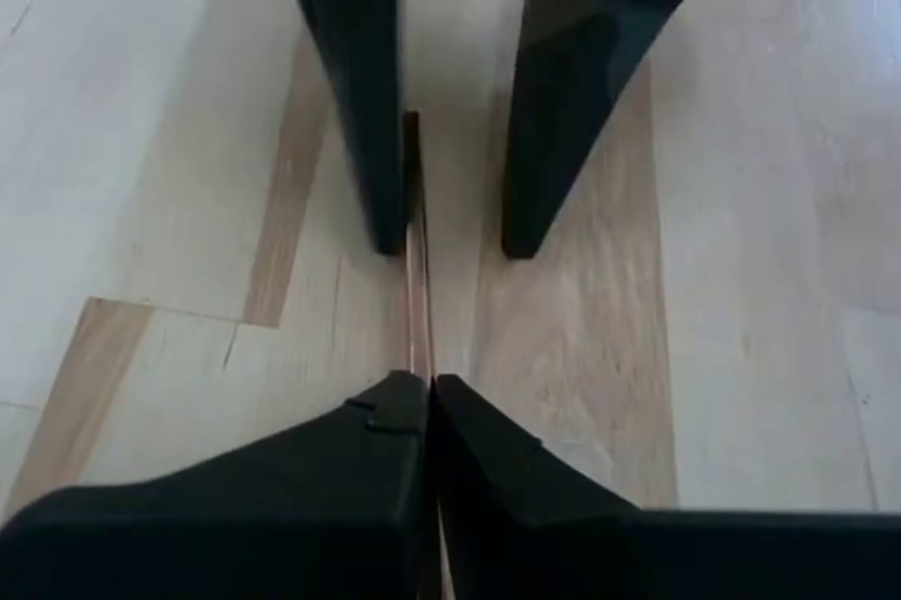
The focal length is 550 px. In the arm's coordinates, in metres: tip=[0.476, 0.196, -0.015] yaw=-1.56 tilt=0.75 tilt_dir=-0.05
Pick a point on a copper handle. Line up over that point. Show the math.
Copper handle: at (416, 320)
Where the gripper would land: (427, 399)
Offset right in the image ≈ -0.003 m
Offset up in the image ≈ 0.016 m
Image right, in the arm's axes = (cos(yaw), sin(yaw)) = (cos(-1.56), sin(-1.56)) = (0.011, -1.000)
Image up, in the arm's axes = (-sin(yaw), cos(yaw)) = (1.000, 0.011)
Move = offset right · image right + offset up · image up = -0.003 · (0.011, -1.000) + 0.016 · (1.000, 0.011) = (0.016, 0.003) m
New position = tip + move = (0.476, 0.196) + (0.016, 0.003) = (0.492, 0.199) m
Length of the move = √(0.016² + 0.003²) = 0.016 m
Lined up before the move (within 0.02 m)? 0.016 < 0.02, so yes
